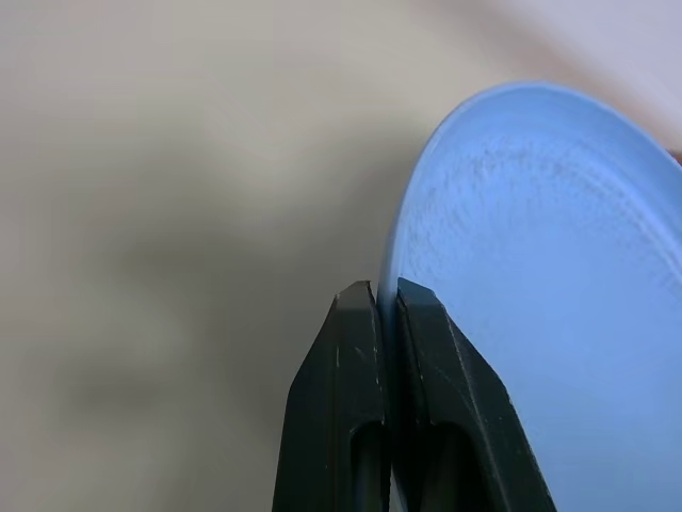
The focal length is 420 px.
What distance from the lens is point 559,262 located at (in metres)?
0.153

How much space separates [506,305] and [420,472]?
0.079 meters

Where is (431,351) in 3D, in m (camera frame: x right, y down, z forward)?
(0.015, 0.016, 0.070)

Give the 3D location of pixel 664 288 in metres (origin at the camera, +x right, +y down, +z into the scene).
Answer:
(0.140, 0.014, 0.180)

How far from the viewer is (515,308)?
0.440 ft

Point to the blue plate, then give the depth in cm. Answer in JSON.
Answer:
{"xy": [544, 300], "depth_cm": 14.3}

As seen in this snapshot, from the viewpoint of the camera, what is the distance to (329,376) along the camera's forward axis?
0.065m

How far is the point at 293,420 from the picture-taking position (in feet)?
0.202

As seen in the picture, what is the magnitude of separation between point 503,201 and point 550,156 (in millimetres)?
34

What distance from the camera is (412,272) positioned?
0.382ft

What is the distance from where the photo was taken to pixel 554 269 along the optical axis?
0.496 feet

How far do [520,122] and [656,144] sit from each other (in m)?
0.068

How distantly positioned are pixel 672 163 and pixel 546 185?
0.206 ft

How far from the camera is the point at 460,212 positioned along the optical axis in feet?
0.439

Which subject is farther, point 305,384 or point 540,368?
point 540,368

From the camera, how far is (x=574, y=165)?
6.56 inches

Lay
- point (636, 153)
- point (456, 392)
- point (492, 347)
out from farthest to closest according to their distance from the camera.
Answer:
point (636, 153)
point (492, 347)
point (456, 392)

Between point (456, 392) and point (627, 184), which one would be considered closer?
point (456, 392)
